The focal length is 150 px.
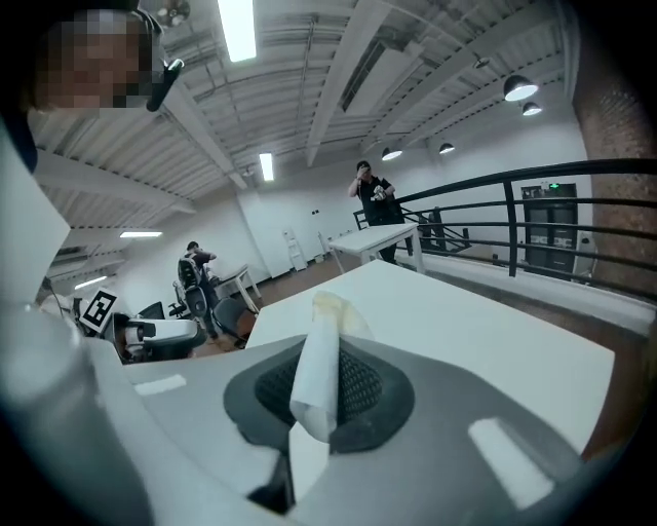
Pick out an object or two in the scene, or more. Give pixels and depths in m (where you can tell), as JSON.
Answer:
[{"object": "table", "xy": [462, 330], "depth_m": 0.205}, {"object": "tissue", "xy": [317, 379]}, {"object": "person", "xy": [372, 195], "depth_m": 1.671}]

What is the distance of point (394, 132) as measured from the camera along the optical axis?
320.7cm

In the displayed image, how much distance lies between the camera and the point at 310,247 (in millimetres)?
3969

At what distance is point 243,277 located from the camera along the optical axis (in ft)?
11.768

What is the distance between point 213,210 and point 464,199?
6.543m

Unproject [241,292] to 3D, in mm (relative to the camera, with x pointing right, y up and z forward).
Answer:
(-1480, -573, 2430)

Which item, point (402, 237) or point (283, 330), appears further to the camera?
point (402, 237)

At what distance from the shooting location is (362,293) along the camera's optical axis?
0.465 meters

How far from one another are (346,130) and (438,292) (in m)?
3.831

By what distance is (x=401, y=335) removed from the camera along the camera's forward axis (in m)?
0.263

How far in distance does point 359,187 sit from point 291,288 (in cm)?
222.8

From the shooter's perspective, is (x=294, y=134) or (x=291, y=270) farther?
(x=291, y=270)

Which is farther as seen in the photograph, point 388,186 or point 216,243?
point 216,243

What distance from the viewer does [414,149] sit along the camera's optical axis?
13.362 ft

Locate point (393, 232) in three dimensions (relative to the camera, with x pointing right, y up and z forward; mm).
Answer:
(464, 185, 1042)

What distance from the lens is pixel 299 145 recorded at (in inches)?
112.83

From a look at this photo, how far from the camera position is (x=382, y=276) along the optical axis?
513mm

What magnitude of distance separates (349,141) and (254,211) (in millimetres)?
2923
